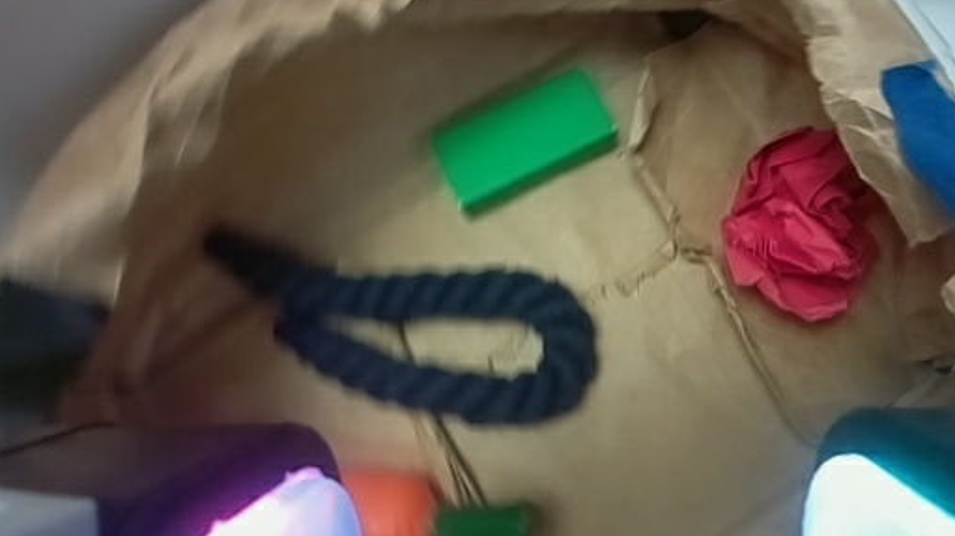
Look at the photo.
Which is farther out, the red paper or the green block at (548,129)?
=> The green block
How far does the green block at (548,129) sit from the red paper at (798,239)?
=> 9.2 centimetres
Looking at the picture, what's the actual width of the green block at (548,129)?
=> 3.1 centimetres
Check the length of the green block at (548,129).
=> 6.0 centimetres
